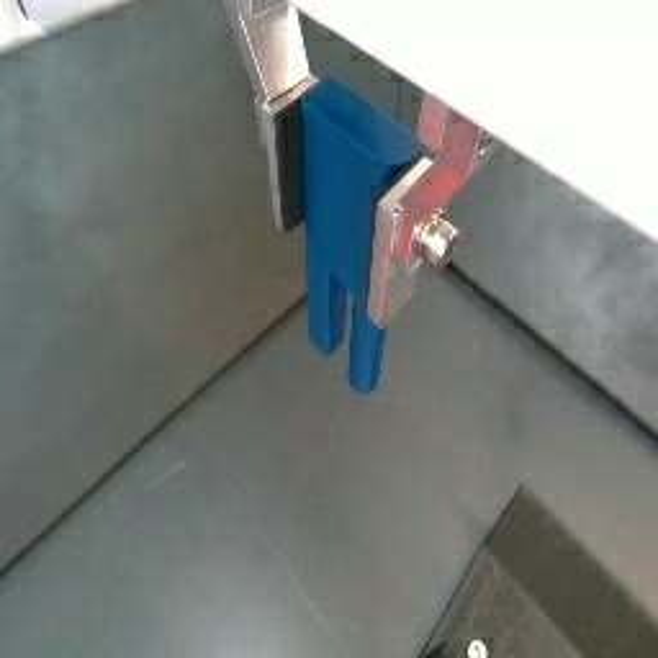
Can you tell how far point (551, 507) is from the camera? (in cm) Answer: 28 cm
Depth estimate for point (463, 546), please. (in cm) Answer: 27 cm
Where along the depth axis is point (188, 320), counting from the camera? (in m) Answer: 0.31 m
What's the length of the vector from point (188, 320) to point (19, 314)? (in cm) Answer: 11 cm
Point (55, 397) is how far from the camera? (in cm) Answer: 27 cm
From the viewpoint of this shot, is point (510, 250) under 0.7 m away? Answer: yes
